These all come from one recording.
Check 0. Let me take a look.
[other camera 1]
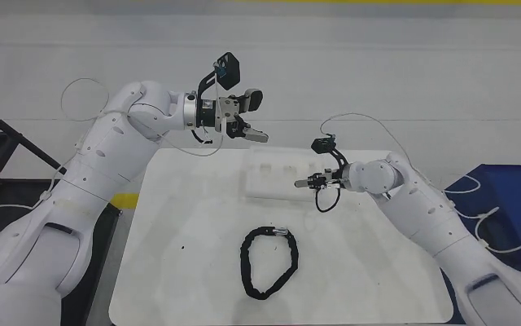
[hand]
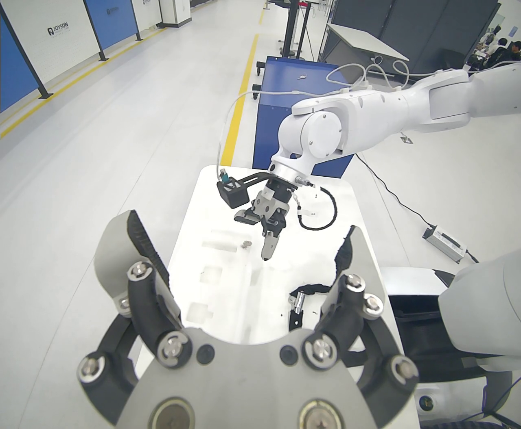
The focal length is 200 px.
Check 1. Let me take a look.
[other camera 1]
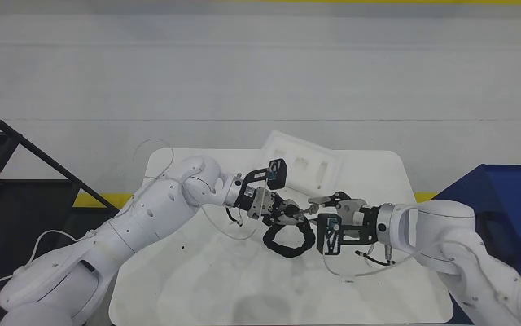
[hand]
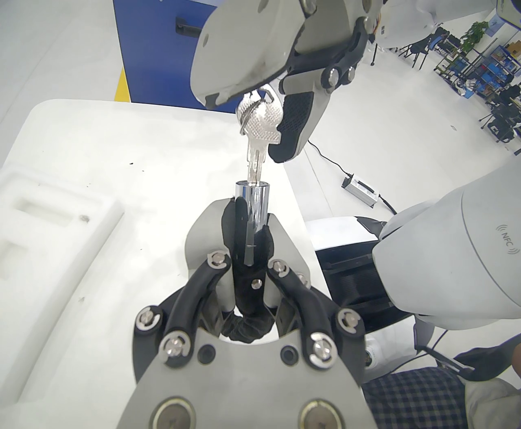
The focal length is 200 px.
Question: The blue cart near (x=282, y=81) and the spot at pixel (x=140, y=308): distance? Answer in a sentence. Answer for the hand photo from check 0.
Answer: Going straight from the blue cart near (x=282, y=81) to the spot at pixel (x=140, y=308) covers 101.0 centimeters.

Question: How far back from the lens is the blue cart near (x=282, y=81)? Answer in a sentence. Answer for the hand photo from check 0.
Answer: The image puts the blue cart near (x=282, y=81) at a depth of 83.5 centimeters.

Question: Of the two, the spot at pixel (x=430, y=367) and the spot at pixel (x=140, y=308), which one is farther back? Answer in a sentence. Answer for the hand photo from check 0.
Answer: As for the spot at pixel (x=430, y=367) and the spot at pixel (x=140, y=308), the farther away is the spot at pixel (x=430, y=367).

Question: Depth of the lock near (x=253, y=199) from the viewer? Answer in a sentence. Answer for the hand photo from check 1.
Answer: The depth at the lock near (x=253, y=199) is 10.7 centimeters.

